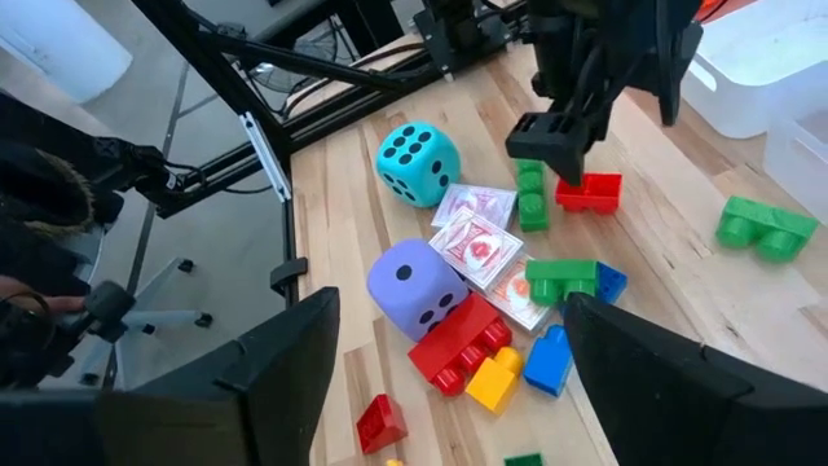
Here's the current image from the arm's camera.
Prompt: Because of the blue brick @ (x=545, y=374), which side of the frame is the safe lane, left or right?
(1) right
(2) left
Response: 2

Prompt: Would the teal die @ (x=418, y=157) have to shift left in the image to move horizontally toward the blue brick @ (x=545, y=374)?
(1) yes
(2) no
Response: 2

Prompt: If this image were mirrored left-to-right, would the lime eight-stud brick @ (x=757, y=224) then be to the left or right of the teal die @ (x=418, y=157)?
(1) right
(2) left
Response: 2

